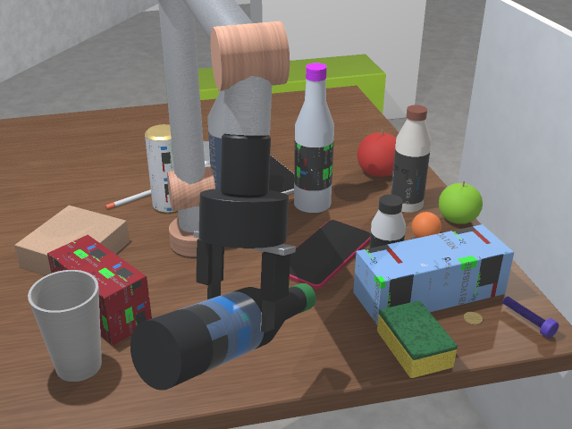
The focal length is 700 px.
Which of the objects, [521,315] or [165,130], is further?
[165,130]

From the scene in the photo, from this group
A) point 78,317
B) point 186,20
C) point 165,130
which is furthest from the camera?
point 165,130

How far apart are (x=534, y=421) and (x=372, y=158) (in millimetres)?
800

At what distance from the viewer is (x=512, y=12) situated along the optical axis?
146.0cm

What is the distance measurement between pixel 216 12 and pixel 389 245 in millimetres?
398

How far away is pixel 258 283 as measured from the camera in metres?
0.951

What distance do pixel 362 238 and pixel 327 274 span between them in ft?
0.350

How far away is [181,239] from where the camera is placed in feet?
3.235

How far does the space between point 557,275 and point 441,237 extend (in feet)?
1.983

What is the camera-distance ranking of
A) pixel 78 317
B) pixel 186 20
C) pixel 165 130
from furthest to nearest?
pixel 165 130
pixel 186 20
pixel 78 317

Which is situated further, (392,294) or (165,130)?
(165,130)

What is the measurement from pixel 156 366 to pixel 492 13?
124.4 cm

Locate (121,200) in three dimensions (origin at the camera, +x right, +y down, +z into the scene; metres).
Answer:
(-0.268, -0.023, 1.122)

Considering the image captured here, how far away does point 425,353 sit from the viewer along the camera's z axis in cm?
78.9

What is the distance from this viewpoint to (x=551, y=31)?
1339mm

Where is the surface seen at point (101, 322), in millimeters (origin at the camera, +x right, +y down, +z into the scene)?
(-224, 131, 837)

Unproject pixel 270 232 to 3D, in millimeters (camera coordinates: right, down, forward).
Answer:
(-14, 16, 626)

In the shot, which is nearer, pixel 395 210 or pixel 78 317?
pixel 78 317

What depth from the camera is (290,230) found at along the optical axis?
1066 millimetres

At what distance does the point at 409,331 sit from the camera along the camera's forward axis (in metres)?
0.820

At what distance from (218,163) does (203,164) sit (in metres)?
0.116

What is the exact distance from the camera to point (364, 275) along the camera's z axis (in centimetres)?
89.0

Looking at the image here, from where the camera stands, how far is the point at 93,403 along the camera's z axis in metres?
0.764
